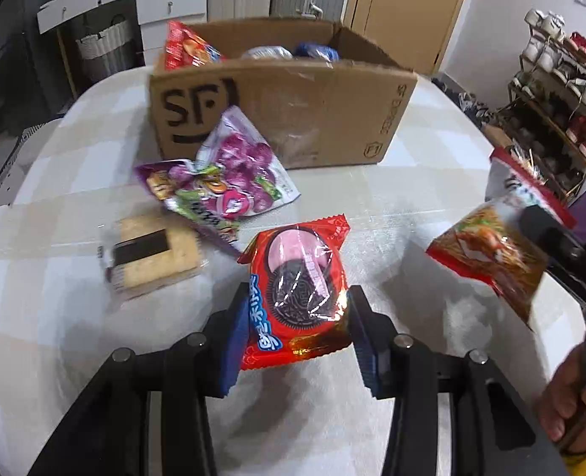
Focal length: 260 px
Let me know the depth of the red cookie packet at (298, 293). (in cm)

around 11.1cm

With the purple candy bag at (241, 166) as zero, what's the depth of the checked table at (393, 195), in cm?

around 5.3cm

Tell me how far into the scene the wrapped cracker pack at (152, 250) sits, measured from the camera. (in cm)

around 15.8cm

Checking: how far is the red cookie packet at (298, 293) from the surface at (304, 96), in cm?

around 13.9cm

what's the real distance the checked table at (393, 195) to the red snack bag at (186, 47)
(in cm)

around 23.4cm

distance from camera to the cardboard box at (291, 107), in cm?

around 17.6cm

